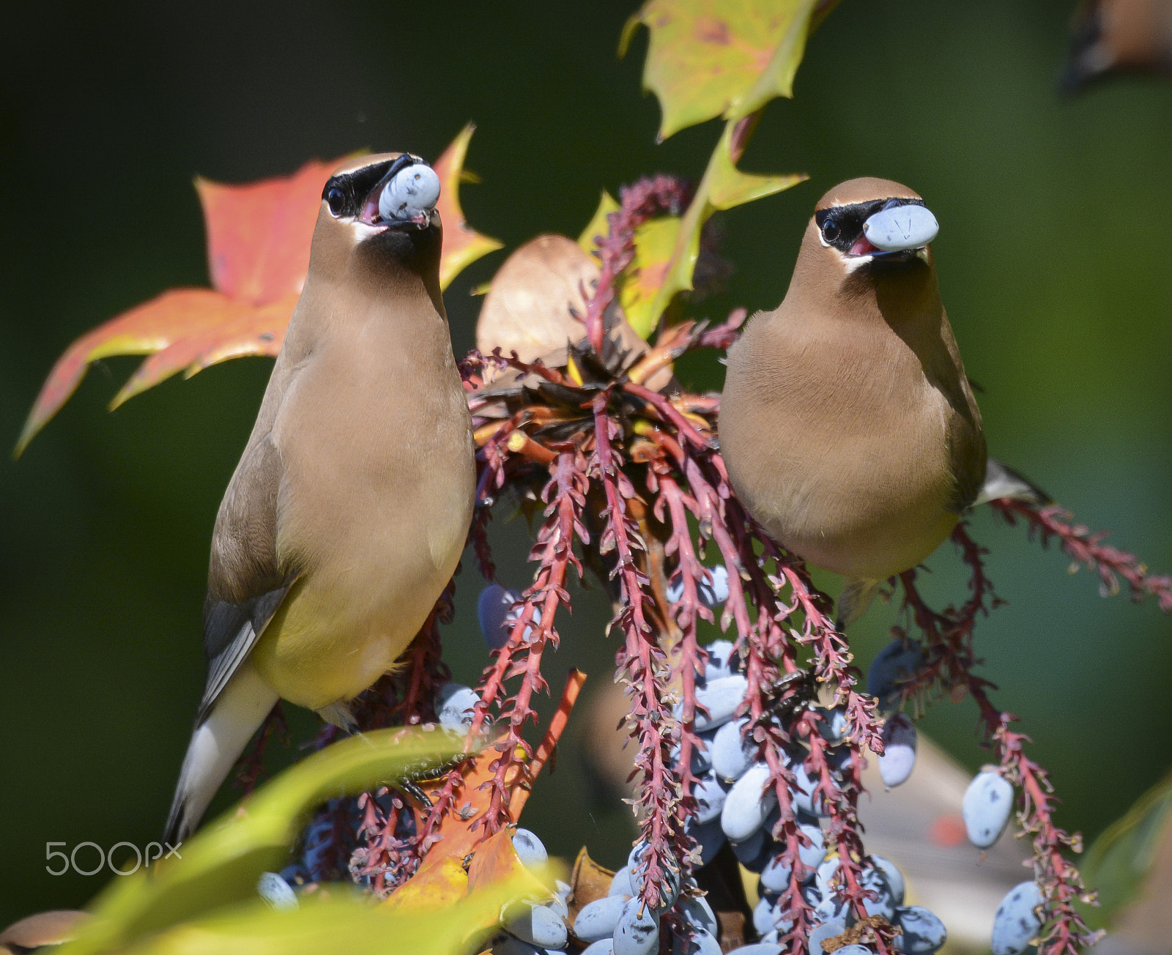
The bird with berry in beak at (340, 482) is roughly 43 millimetres across.
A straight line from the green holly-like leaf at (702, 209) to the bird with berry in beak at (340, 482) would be 97 millimetres long.
